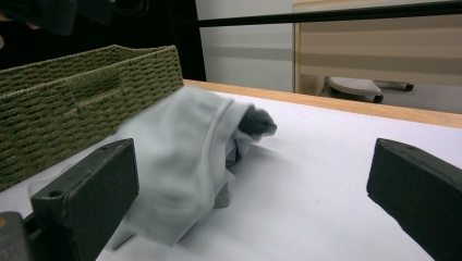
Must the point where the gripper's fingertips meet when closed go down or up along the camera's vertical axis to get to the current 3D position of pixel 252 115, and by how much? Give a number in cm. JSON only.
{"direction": "up", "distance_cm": 2.4}

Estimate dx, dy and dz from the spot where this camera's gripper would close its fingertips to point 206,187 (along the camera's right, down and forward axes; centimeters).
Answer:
(-2.8, 4.0, 7.8)

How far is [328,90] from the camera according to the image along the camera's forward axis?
1.980m

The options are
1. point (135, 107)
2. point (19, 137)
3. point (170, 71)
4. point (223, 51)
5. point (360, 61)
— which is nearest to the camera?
point (19, 137)

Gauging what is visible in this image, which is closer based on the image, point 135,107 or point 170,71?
point 135,107

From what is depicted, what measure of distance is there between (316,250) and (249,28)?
1.546 m

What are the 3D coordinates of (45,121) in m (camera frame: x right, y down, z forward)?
(-0.276, -0.013, 0.350)

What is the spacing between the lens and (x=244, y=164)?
0.313m

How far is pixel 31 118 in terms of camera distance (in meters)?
0.338

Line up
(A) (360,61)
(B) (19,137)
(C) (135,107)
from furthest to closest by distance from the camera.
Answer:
(A) (360,61) > (C) (135,107) > (B) (19,137)

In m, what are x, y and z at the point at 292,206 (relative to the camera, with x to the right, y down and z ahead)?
(0.063, 0.079, 0.242)

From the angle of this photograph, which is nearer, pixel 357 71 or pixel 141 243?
pixel 141 243

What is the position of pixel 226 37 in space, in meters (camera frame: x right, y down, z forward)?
(-0.032, -0.658, 1.676)

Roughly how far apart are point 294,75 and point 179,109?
4.691 ft

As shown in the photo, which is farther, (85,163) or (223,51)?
(223,51)

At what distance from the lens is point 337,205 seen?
0.237 metres

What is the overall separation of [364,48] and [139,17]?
135.3 cm

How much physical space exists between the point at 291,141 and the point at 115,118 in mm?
319

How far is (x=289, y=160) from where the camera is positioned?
30.9cm

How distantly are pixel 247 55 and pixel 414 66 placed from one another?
949mm

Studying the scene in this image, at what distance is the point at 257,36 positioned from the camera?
1534 mm

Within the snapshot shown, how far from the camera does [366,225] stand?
0.697 feet

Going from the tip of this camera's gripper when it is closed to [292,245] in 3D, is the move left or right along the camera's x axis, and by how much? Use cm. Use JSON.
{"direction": "right", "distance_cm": 4.5}

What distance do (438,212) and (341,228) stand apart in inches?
6.57

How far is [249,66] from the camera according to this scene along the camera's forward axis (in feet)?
5.531

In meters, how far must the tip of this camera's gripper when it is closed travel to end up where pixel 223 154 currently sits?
0.104

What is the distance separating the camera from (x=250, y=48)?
161.0 cm
